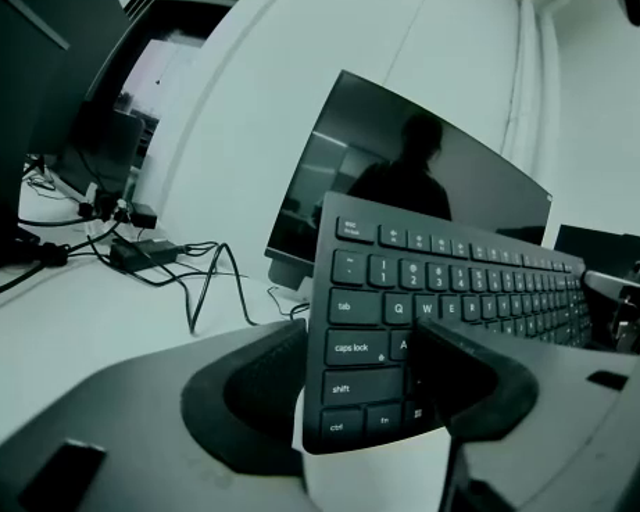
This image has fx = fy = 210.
Prompt: Guess how far the keyboard at (468,278) is from the lens. Report lengths in metres. Reply in plain English.
Response: The keyboard at (468,278) has a depth from the camera of 0.098 m.

Prompt: Please tell me the depth of the spot at (201,77) as seen from the camera. Report lengths in metres. Reply in plain English.
Response: From the lens, the spot at (201,77) is about 0.447 m away.

Prompt: The keyboard at (468,278) and the spot at (189,176): distance? Report lengths in metres. Reply in plain English.
Response: Going straight from the keyboard at (468,278) to the spot at (189,176) covers 0.656 m.

Prompt: I'd like the distance from the camera to the spot at (385,239). Report lengths in metres. Reply in plain English.
Response: The z-distance from the camera to the spot at (385,239) is 0.098 m.

Prompt: Can you tell how much farther the camera is from the spot at (528,72) than from the spot at (401,292)? Report lengths in metres. Reply in plain English.
Response: The camera's distance to the spot at (528,72) is greater than its distance to the spot at (401,292) by 0.303 m.

Prompt: Tell me the distance between the spot at (385,239) and the spot at (329,38). Report lengths in metres. Reply in plain English.
Response: The distance separating the spot at (385,239) and the spot at (329,38) is roughly 0.745 m.

